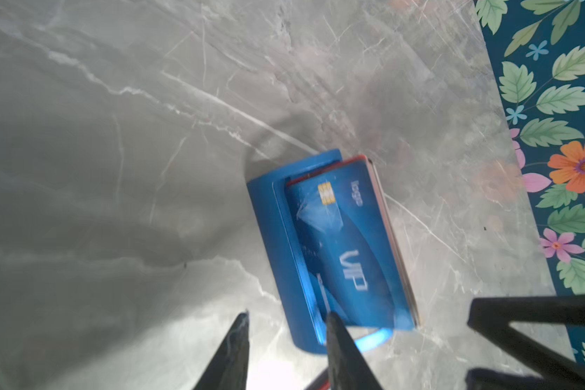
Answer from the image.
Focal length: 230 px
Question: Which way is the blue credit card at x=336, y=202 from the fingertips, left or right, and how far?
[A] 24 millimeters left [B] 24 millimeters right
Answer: [B] 24 millimeters right

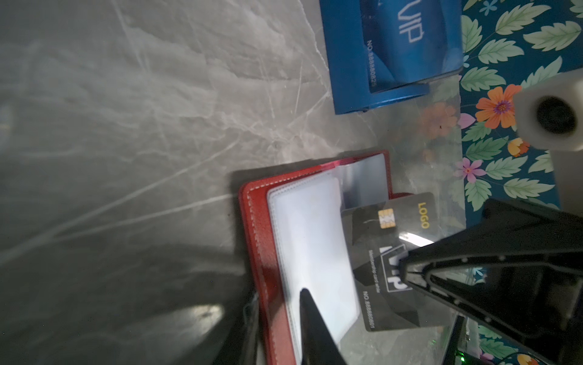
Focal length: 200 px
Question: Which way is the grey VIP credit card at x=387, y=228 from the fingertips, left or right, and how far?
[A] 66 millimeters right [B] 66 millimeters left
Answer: [A] 66 millimeters right

